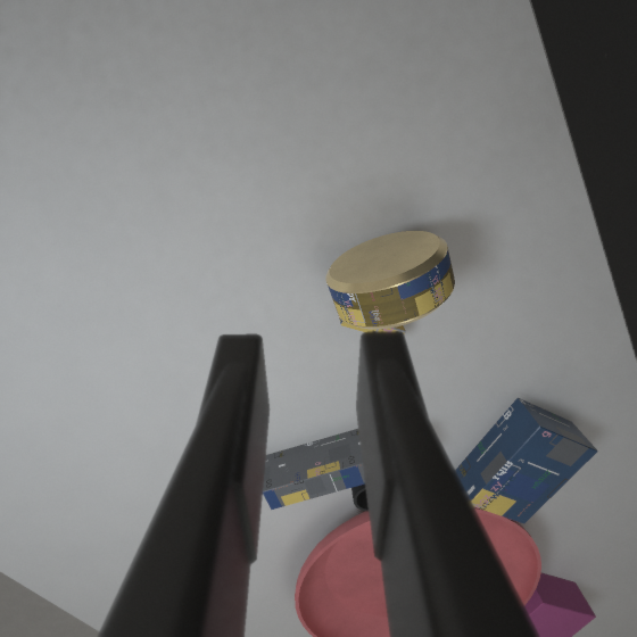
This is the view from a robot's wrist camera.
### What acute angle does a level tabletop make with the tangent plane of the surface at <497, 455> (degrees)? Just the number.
90

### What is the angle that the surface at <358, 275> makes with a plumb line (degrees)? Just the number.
0

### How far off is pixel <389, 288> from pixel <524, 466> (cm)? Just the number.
25.5

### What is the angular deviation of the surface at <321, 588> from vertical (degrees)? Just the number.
66

